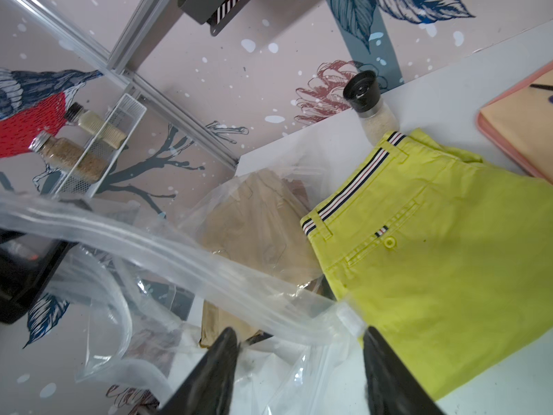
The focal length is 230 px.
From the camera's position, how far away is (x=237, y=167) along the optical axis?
858 millimetres

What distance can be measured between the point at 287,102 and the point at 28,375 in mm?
813

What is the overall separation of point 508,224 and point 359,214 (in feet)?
0.56

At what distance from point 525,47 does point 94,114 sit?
2.792 ft

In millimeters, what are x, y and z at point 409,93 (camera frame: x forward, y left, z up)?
(476, -289, 229)

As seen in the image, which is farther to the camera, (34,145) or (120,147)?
(120,147)

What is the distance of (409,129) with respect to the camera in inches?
17.21

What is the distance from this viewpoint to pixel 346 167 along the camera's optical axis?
1.659 feet

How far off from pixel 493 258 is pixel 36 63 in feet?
3.04

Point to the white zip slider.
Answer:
(349,318)

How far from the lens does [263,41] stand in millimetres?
554

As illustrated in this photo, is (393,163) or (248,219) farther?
(248,219)

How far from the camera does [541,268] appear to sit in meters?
0.19

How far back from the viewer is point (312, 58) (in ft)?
1.82

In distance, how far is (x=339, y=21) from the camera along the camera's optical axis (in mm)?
479

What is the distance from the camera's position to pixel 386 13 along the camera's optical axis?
1.456 feet

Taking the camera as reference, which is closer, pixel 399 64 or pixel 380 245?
pixel 380 245

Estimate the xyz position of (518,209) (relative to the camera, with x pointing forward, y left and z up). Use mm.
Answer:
(214, -246, -2)
